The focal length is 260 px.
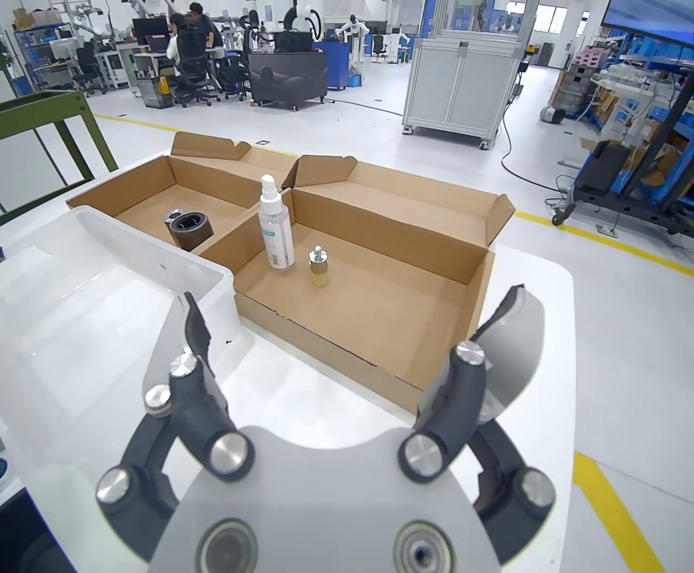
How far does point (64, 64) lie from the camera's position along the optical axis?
3638 millimetres

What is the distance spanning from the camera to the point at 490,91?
81.00 inches

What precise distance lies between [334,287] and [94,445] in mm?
309

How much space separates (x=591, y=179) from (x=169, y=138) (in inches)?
142.61

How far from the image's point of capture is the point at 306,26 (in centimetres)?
306.8

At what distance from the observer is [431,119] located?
7.884 feet

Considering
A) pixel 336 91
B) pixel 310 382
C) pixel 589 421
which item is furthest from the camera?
pixel 336 91

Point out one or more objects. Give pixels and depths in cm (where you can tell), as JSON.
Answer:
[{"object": "white spray bottle", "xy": [274, 229], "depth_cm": 34.0}, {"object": "clear plastic tray", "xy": [109, 283]}, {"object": "small metal fitting", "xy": [320, 266], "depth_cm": 34.9}, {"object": "dark cylindrical sleeve", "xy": [190, 231], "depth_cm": 35.4}]

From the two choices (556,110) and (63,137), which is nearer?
(63,137)

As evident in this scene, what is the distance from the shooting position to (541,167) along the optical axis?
2120 millimetres

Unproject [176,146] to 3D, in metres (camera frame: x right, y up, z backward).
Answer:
(-0.349, 0.276, -0.556)

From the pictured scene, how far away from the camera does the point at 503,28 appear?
188.1 centimetres

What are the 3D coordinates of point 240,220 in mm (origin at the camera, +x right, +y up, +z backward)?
(-140, 76, -377)

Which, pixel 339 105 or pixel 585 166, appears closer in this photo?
pixel 585 166

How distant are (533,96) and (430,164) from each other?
379.1 cm

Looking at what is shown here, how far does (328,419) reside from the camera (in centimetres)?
24.9

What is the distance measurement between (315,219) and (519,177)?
2.258m

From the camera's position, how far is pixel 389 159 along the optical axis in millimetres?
2194
